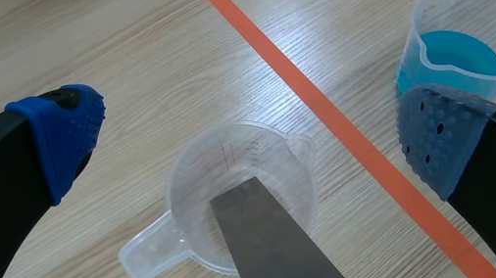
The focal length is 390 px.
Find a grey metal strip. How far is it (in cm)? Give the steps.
Pixel: (271, 244)
Opposite edges: (234, 263), (299, 227)
Size in pixels = sqrt((299 - 234)**2 + (263 - 227)**2) = 74 px
Physical size ~ 4.2 cm
Distance = focal length * physical size / size in pixels = 390 * 4.2 / 74 = 22.1 cm
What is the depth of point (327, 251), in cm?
28.9
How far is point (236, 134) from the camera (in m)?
0.262
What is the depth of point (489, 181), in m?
0.082
